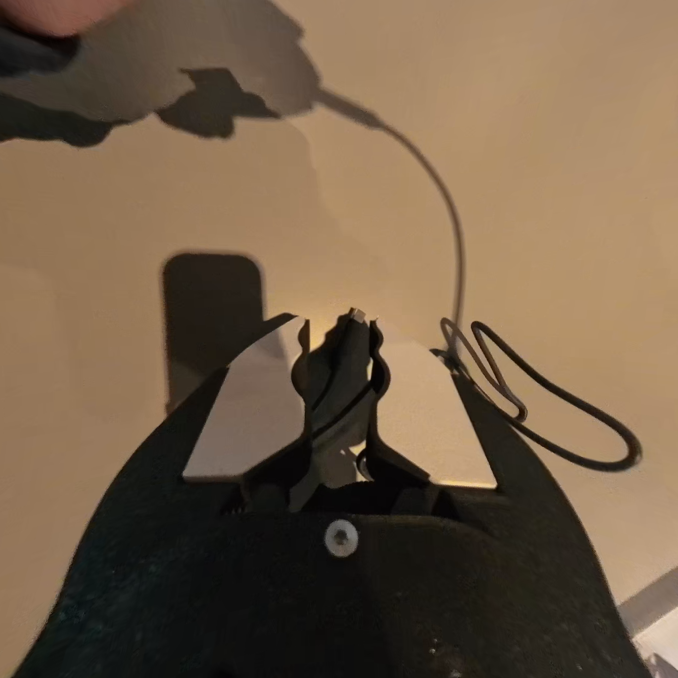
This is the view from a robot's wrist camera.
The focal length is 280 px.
- Which one is deeper in the image, the surface at column 37, row 96 or the surface at column 377, row 345?
- The surface at column 37, row 96
- How far off is the surface at column 442, row 144 from whoever took this picture? Round it.
- 18 cm
- Would you say the surface at column 511, row 373 sits under 10 cm away from the camera?
- No
- From this vantage point, how far off is the surface at column 22, row 539? Round it.
- 13 cm
- Work out how far the surface at column 377, row 345 is from the surface at column 187, row 369. Round it.
- 10 cm
- How far apart, point to point, are the surface at column 327, row 198 and the surface at column 37, row 96? Round it.
- 14 cm
- How far is the surface at column 187, row 369 from where the picture was taken? Round it.
- 14 cm
- Depth estimate for the surface at column 327, row 198, please. Round it.
- 16 cm
